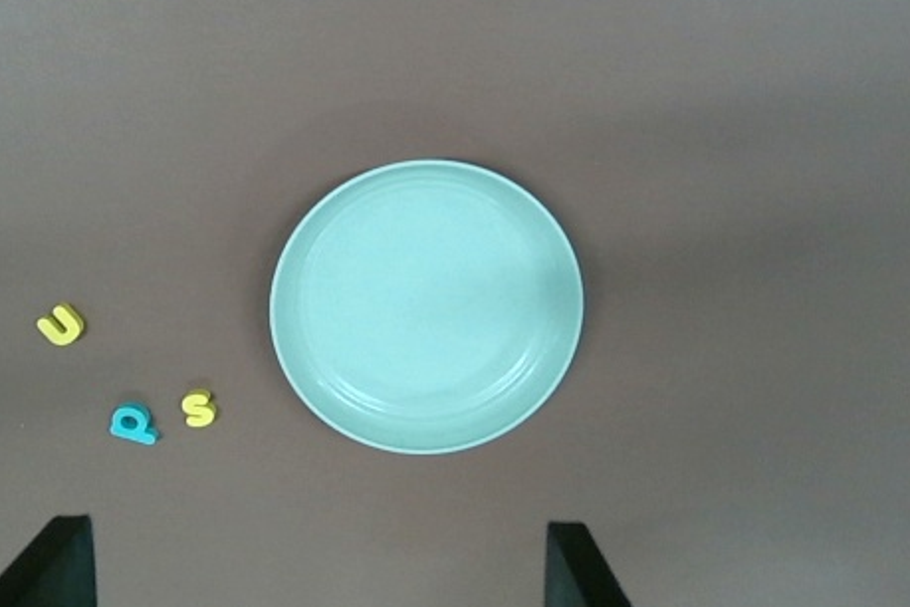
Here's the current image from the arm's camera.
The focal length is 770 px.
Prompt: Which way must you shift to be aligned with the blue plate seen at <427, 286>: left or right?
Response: Easy: right.

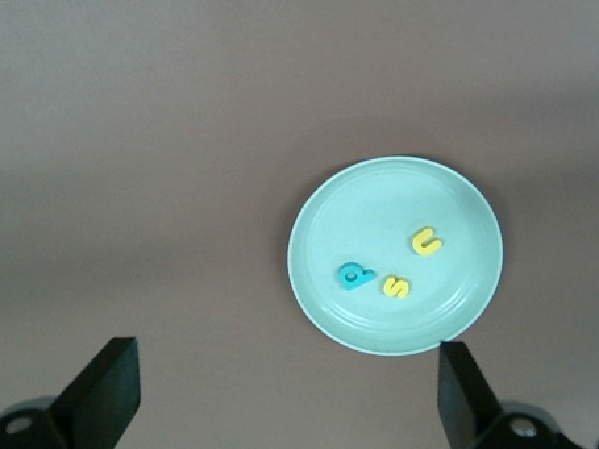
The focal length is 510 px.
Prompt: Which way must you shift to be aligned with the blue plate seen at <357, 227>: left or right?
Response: Easy: right.

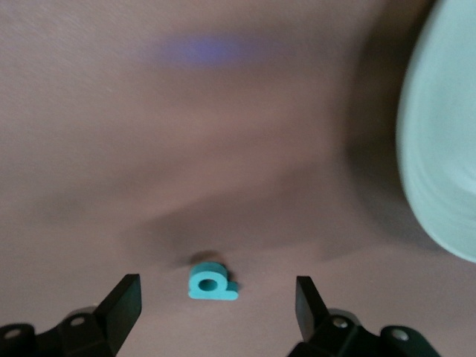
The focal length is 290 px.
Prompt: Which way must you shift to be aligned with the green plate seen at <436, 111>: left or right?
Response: Easy: right.

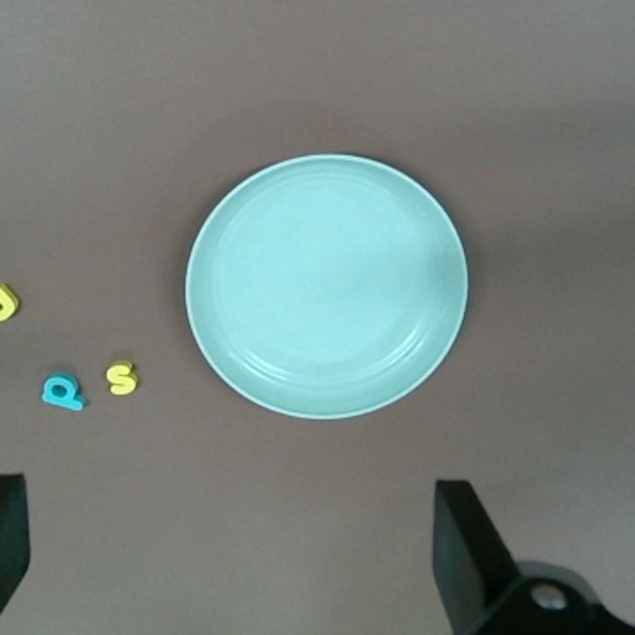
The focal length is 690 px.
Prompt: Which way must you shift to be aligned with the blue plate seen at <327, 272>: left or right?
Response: Easy: right.

